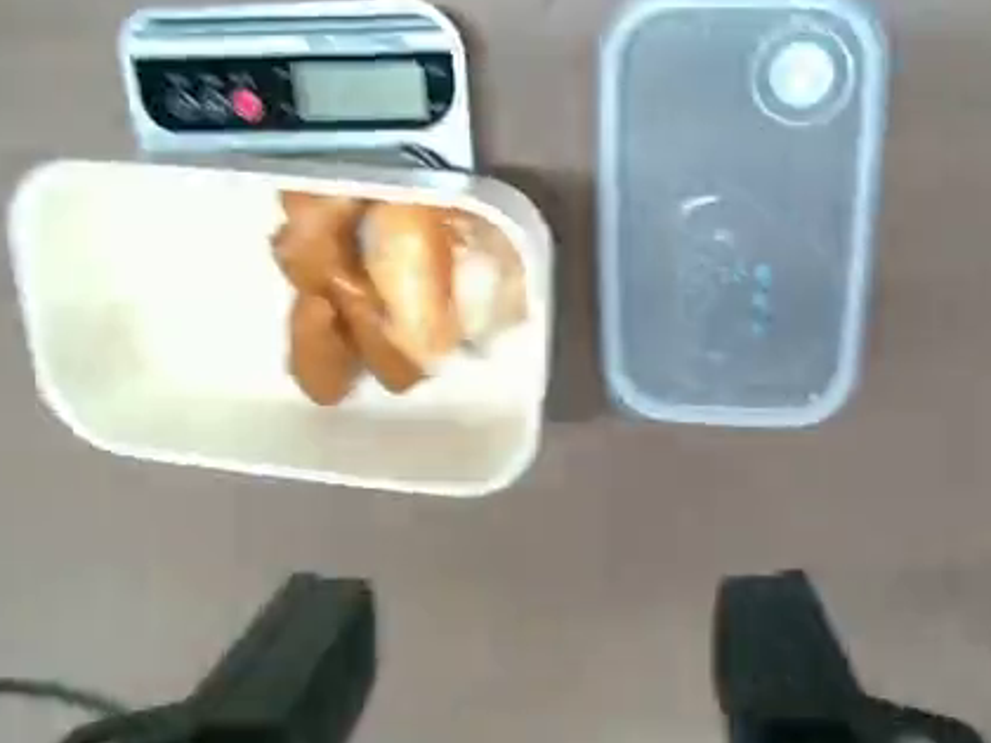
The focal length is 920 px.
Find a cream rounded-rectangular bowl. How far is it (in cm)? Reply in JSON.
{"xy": [154, 288], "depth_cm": 39.6}
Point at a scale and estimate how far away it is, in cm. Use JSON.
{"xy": [314, 76], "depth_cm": 37.1}
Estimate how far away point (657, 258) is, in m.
0.400
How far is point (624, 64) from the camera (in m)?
0.370
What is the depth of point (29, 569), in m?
0.516
